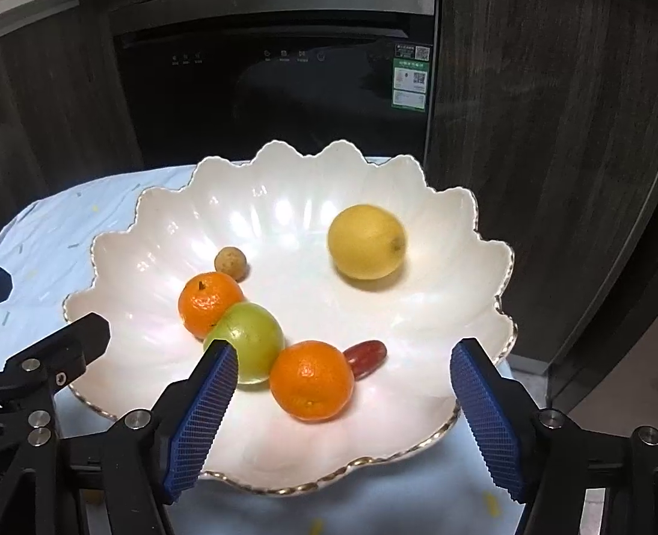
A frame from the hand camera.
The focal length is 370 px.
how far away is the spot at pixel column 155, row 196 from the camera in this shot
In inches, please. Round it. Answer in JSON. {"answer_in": 11}
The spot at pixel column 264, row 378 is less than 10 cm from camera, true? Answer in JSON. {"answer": false}
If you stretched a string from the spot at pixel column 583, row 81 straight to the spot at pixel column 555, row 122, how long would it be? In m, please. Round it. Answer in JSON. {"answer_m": 0.06}
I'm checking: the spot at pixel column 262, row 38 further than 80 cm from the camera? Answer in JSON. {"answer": false}
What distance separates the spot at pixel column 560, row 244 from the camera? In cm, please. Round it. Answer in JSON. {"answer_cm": 46}
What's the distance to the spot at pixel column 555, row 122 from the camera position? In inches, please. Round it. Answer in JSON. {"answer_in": 14}
